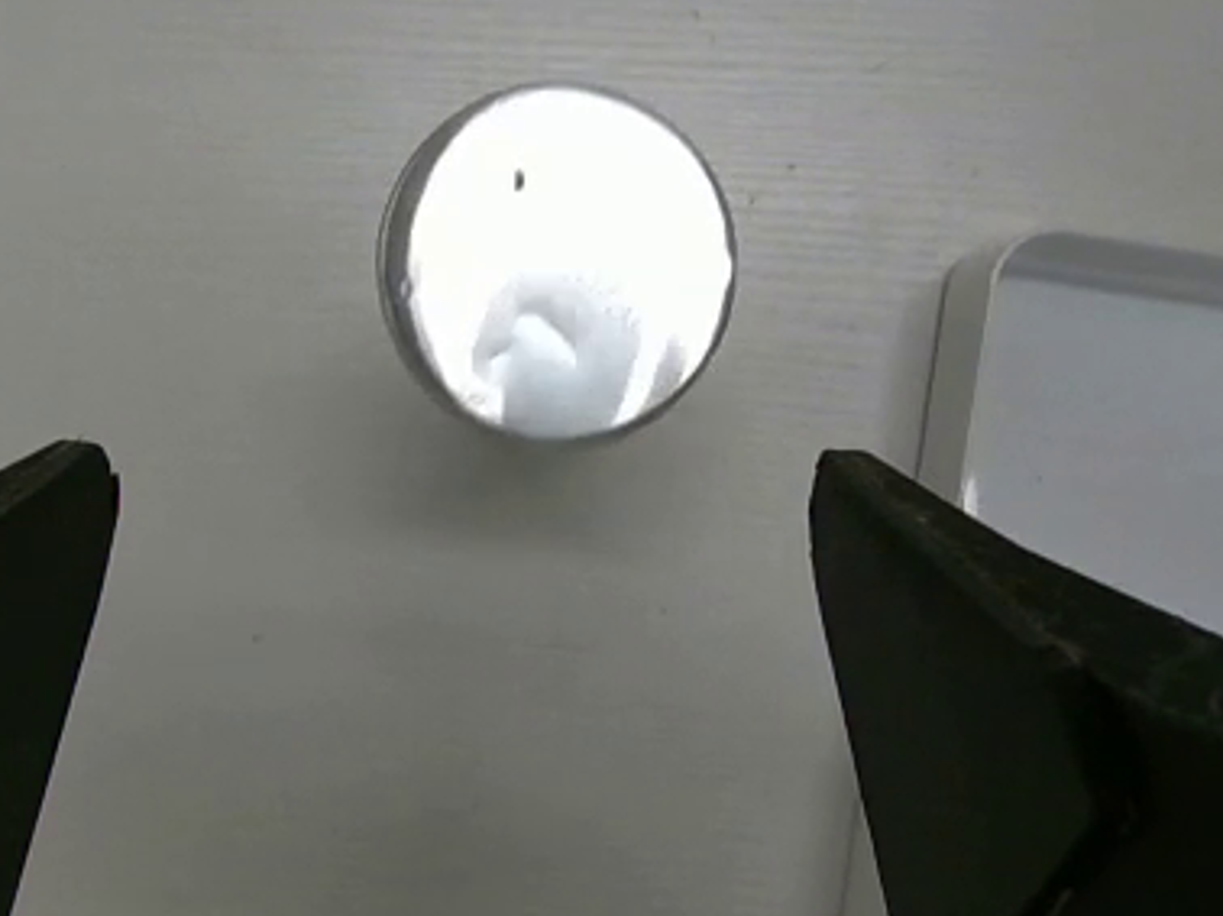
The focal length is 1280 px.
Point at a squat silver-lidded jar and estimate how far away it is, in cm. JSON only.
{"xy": [558, 224], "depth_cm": 19.9}
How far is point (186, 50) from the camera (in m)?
0.35
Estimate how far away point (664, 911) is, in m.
0.34
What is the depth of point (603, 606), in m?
0.34
